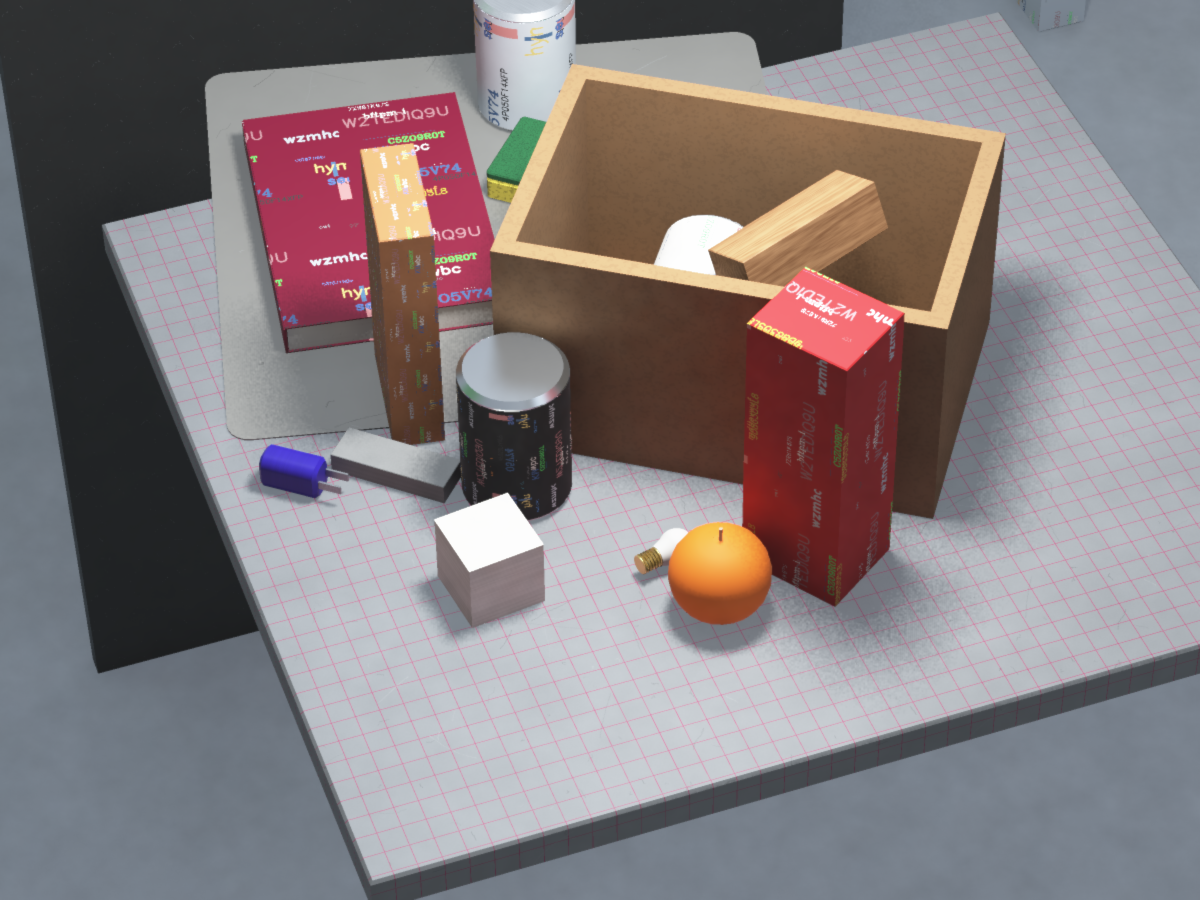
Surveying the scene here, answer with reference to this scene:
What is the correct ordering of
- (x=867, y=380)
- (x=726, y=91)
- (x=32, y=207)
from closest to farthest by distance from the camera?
1. (x=867, y=380)
2. (x=726, y=91)
3. (x=32, y=207)

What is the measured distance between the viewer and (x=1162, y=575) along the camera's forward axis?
2386 mm

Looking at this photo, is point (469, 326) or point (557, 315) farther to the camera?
point (469, 326)

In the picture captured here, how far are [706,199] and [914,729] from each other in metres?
0.44

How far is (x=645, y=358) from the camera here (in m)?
2.39

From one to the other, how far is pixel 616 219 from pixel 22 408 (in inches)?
49.76

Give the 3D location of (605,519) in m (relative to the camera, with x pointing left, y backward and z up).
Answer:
(-0.004, -2.428, -0.046)

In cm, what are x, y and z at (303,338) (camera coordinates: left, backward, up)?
(20.6, -254.2, 7.7)

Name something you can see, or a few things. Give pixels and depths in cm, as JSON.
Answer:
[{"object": "plug", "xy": [297, 472], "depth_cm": 242.8}, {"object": "cube", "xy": [490, 560], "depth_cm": 232.9}]

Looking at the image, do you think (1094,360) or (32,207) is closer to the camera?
(1094,360)

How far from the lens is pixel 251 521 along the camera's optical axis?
243.0 cm

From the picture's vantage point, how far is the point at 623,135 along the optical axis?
2.52m

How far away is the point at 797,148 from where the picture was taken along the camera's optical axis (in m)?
2.48

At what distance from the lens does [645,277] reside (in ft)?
7.69

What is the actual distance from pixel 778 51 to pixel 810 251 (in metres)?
0.81

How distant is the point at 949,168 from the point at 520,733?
0.49 m

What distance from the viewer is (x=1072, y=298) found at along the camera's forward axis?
2580mm

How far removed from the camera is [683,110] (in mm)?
2485
